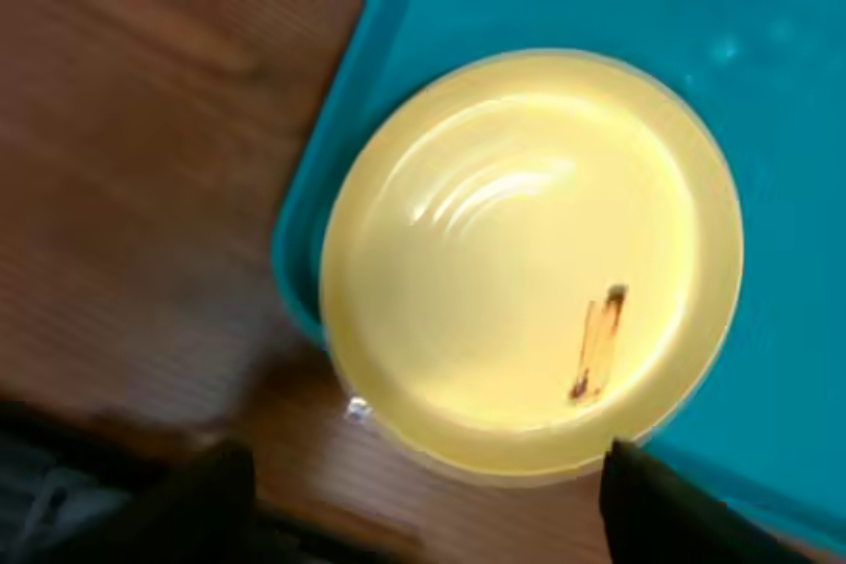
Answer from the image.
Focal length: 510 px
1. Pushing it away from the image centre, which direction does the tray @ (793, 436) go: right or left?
Right.
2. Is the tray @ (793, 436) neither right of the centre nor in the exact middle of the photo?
No.
